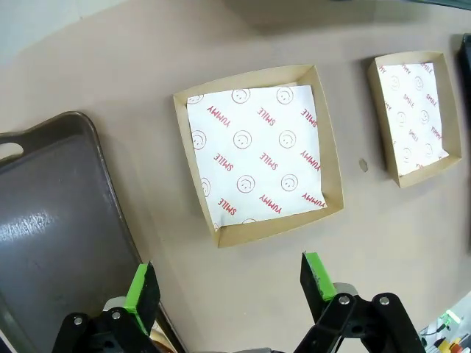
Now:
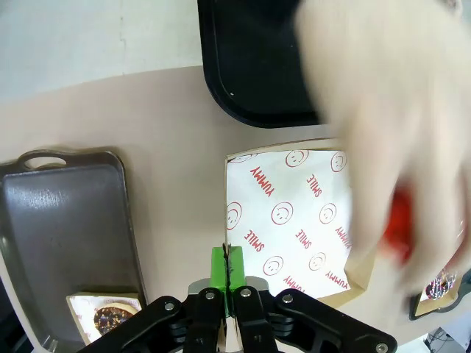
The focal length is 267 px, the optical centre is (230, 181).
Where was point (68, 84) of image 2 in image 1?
[16, 53]
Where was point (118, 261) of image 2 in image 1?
[118, 269]
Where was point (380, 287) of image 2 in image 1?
[443, 227]
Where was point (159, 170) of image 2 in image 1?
[148, 126]
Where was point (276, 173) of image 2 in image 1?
moved
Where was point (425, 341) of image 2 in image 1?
out of view
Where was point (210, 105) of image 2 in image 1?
[202, 27]
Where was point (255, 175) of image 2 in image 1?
moved
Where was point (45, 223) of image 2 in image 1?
[15, 240]
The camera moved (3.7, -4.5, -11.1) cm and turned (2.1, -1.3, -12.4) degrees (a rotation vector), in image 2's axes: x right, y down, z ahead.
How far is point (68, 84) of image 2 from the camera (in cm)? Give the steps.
Match in image 1: (16, 53)
Lens distortion: too large to triangulate
Estimated depth ≈ 33.2 cm
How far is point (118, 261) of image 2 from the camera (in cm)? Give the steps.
Match in image 1: (118, 269)
Lens distortion: too large to triangulate
Estimated depth ≈ 37.3 cm
